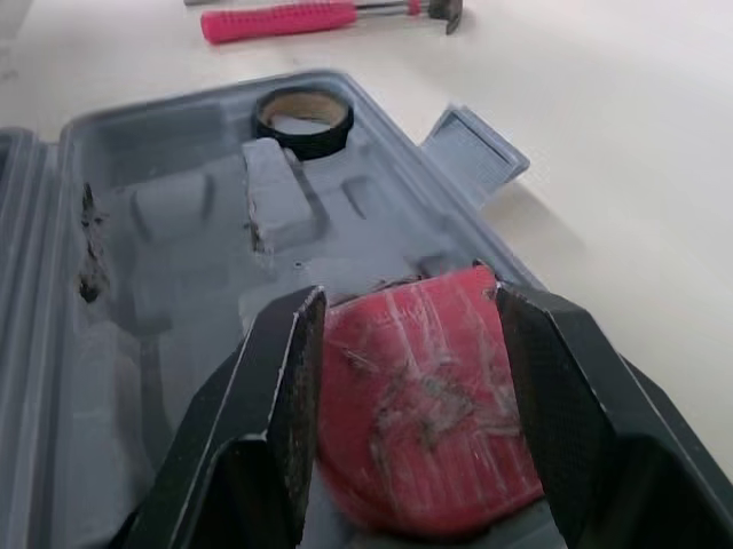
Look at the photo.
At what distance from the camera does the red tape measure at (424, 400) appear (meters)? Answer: 0.093 meters.
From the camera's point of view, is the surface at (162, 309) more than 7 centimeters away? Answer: Yes.
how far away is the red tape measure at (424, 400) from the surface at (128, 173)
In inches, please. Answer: 5.9 inches.
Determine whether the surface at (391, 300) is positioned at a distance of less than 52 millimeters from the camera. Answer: No.
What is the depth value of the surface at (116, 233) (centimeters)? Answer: 15.3 centimeters.
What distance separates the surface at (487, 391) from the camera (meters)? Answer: 0.094 meters.
